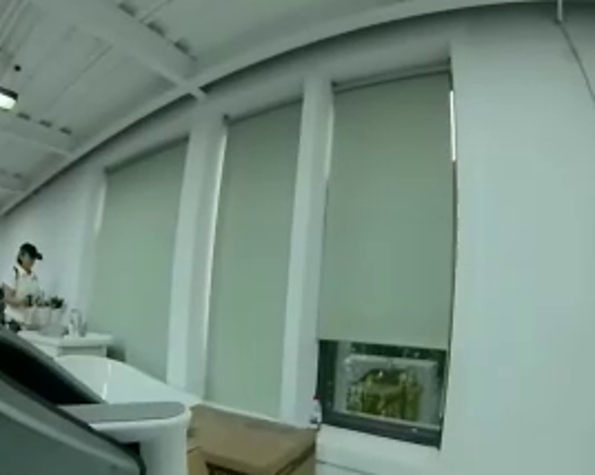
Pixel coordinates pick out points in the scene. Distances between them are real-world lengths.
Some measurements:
The Euclidean distance from the point at column 580, row 327 to the point at column 338, row 114 measures 1.73m.
Along the camera's viewing axis, the point at column 369, row 354 is 1.74m out.
Measured from the camera, the point at column 223, row 345 is 2.09m away.
The point at column 214, row 25 sits 2.14m from the camera.
